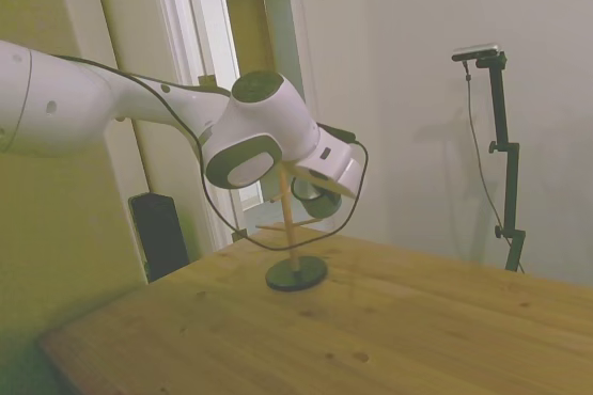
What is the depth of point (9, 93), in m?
0.382
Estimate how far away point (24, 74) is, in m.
0.392
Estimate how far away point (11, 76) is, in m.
0.384
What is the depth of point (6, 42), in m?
0.402
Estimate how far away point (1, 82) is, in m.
0.378
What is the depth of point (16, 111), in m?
0.389
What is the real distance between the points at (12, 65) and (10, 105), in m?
0.037
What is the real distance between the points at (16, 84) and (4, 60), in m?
0.024
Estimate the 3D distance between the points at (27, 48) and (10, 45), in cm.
1.5
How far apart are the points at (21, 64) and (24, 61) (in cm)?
0.5
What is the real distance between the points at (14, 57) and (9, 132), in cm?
7.1
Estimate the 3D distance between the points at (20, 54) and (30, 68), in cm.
1.7
